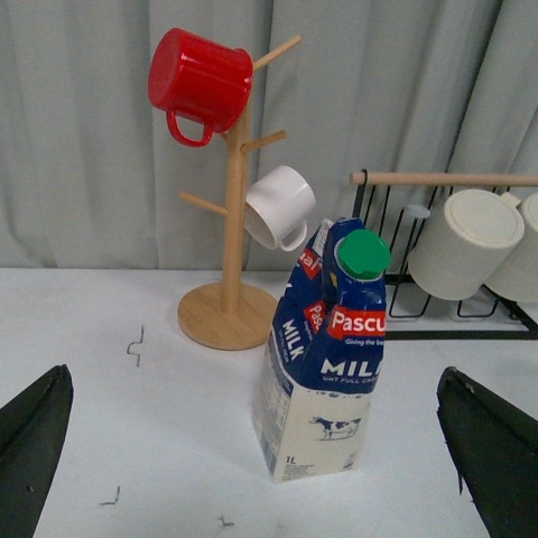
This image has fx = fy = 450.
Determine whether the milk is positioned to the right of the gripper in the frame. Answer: Yes
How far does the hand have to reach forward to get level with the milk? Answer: 14.4 centimetres
